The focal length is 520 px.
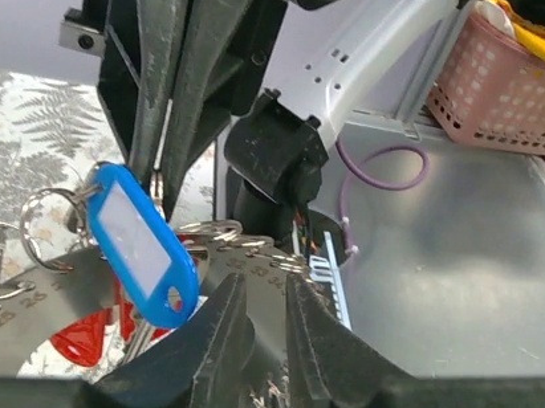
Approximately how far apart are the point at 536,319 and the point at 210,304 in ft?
1.817

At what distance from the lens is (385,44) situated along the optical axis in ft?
1.494

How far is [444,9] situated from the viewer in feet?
1.564

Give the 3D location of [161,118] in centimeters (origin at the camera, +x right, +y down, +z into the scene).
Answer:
(-3.1, -2.3, 14.3)

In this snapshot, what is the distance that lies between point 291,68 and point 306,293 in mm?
701

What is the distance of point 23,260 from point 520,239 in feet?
1.937

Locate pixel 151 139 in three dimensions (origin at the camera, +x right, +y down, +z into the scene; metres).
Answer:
(-0.033, -0.017, 0.140)

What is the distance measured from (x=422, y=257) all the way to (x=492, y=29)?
1.098 feet

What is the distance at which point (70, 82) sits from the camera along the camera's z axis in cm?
68.6

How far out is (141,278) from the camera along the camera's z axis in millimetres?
129

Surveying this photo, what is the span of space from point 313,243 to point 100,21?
40.3 cm

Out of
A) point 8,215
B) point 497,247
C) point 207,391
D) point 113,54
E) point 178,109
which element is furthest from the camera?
point 497,247

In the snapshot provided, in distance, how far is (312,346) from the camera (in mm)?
91

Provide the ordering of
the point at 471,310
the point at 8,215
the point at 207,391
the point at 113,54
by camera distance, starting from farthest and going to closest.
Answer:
the point at 471,310, the point at 8,215, the point at 113,54, the point at 207,391

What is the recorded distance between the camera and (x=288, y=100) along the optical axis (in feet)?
1.500

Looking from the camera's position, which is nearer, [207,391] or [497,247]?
[207,391]

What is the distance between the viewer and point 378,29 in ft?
1.495

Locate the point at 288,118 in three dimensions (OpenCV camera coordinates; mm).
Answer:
(14, -74, 452)

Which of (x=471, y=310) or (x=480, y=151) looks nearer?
(x=471, y=310)

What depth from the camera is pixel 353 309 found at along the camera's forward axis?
509mm

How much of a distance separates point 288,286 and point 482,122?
727mm

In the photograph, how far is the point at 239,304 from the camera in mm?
122

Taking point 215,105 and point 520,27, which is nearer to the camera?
point 215,105
